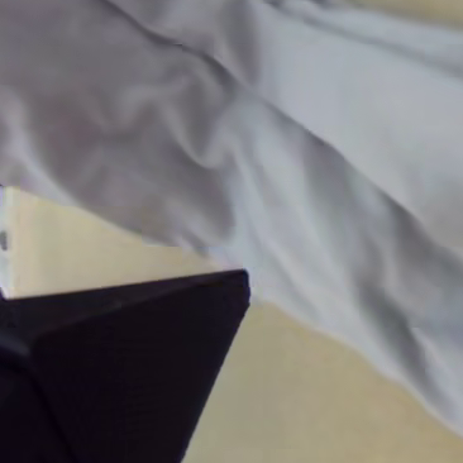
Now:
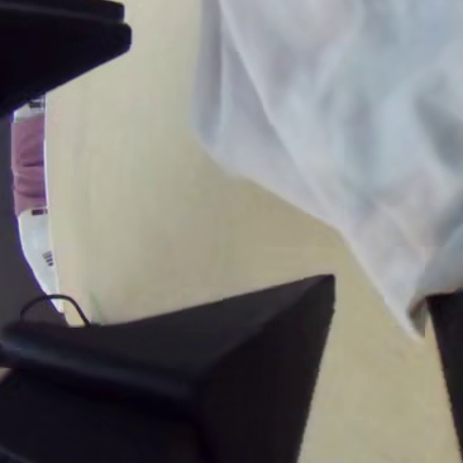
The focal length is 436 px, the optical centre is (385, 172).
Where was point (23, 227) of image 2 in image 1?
out of view
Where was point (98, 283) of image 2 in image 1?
hidden
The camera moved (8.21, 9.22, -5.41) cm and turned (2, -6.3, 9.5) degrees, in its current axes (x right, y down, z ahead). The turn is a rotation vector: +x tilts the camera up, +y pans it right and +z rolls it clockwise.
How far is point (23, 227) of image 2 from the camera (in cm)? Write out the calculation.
Match in image 1: out of view, so can't triangulate
Estimated depth ~ 80.2 cm
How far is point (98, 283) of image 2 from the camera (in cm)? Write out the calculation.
Match in image 1: hidden, so can't triangulate
Estimated depth ~ 44.7 cm
